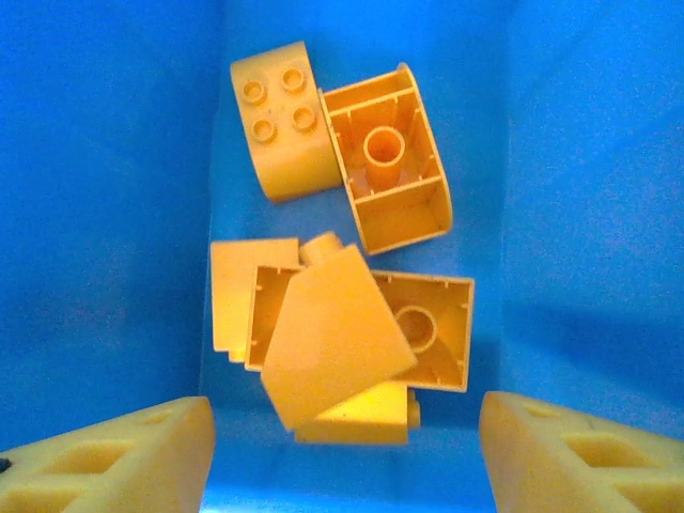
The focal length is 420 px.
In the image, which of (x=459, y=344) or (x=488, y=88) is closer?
(x=459, y=344)

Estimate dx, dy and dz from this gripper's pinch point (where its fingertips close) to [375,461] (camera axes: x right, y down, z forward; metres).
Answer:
(0.010, 0.035, 0.049)

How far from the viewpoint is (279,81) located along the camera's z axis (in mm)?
161

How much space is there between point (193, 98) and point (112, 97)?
1.97 inches

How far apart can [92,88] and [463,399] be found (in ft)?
0.541

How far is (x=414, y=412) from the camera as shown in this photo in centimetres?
14.3

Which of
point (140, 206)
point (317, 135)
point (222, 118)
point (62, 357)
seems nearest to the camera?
point (62, 357)

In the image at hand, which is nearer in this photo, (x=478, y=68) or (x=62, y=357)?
(x=62, y=357)

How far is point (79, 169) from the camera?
0.105 m

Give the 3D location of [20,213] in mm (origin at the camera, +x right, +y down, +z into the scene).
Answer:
(-69, -9, 89)

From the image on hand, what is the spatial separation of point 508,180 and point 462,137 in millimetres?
26

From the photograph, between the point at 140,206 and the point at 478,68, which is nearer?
the point at 140,206

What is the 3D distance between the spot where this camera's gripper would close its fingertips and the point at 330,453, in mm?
64

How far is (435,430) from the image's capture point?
167 mm

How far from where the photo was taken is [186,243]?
16.2 cm

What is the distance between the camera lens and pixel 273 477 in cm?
13.2

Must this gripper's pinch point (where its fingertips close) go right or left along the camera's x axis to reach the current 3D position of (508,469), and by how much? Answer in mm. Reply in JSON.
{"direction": "right", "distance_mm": 31}

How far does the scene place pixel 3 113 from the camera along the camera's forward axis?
8.4 centimetres

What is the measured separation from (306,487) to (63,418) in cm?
7.0

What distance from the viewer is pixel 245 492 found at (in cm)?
12.4

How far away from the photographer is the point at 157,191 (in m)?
0.142

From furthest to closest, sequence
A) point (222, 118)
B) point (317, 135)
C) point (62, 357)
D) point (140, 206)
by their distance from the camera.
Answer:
point (222, 118) → point (317, 135) → point (140, 206) → point (62, 357)

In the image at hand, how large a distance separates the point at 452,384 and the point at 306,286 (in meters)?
0.057

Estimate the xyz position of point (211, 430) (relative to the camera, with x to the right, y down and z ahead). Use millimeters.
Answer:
(-30, 39, 93)

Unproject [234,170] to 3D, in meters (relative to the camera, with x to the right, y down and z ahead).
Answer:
(-0.047, -0.038, 0.181)

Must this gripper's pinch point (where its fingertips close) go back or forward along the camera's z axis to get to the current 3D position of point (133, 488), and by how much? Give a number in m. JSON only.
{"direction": "back", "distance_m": 0.032}
